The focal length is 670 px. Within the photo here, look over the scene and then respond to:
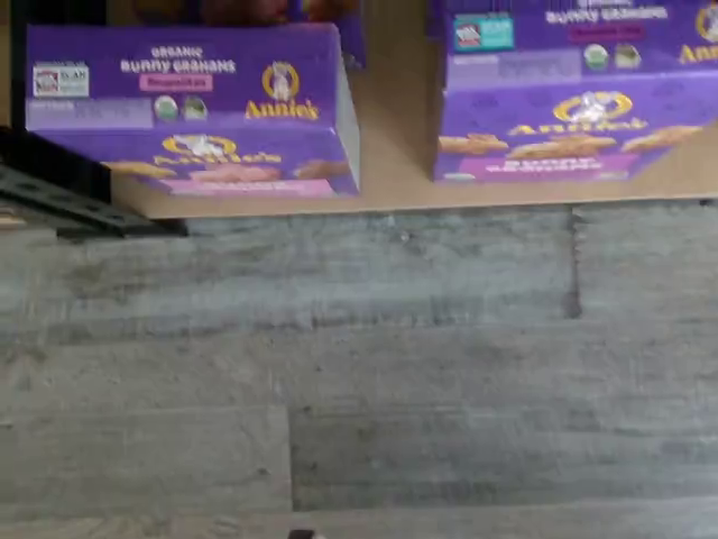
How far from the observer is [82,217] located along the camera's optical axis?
509 millimetres

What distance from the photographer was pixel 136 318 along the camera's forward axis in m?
0.570

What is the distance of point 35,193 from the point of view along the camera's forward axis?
395 millimetres

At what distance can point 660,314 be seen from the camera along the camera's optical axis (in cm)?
54.2

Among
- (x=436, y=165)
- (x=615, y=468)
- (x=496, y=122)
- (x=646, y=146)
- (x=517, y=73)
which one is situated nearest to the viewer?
(x=517, y=73)

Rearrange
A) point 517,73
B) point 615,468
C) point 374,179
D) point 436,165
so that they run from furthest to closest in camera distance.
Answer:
point 615,468 → point 374,179 → point 436,165 → point 517,73

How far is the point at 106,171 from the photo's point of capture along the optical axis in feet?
1.625

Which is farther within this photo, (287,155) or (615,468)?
(615,468)

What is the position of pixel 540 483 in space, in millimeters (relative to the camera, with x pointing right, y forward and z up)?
(135, 538, -159)

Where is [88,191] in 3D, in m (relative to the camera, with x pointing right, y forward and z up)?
(-0.195, 0.473, 0.063)

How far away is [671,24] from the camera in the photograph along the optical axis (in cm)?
28.6

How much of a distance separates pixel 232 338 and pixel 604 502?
324 millimetres

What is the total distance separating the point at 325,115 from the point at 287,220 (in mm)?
280

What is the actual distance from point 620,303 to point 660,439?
110 mm

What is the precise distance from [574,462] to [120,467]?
1.209ft

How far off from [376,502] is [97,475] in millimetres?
232

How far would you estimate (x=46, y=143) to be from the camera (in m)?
0.421

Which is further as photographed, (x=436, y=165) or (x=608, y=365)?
(x=608, y=365)

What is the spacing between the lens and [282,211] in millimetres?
499

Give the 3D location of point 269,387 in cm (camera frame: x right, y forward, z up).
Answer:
(-8.2, 55.8, -8.7)

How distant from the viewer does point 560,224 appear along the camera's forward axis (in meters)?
0.553

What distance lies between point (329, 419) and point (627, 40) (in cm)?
36.9
